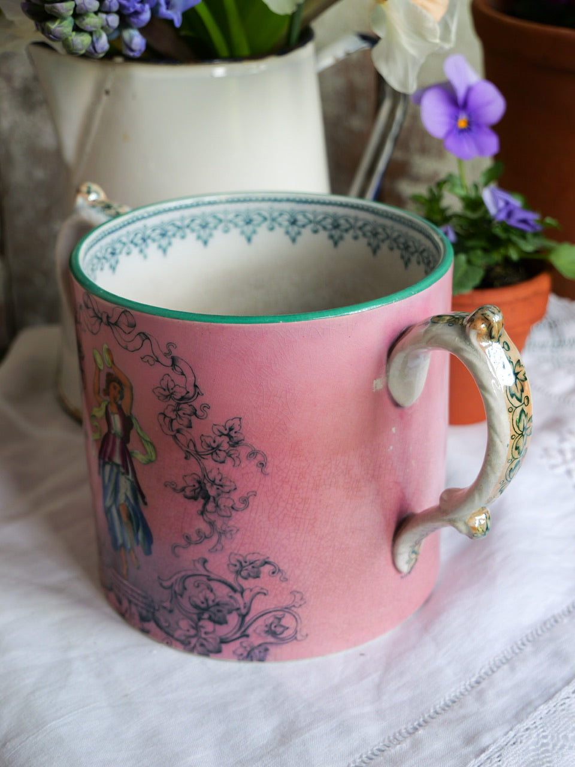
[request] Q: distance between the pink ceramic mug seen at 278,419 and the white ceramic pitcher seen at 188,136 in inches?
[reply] About 6.5 in
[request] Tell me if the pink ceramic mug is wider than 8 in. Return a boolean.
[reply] False
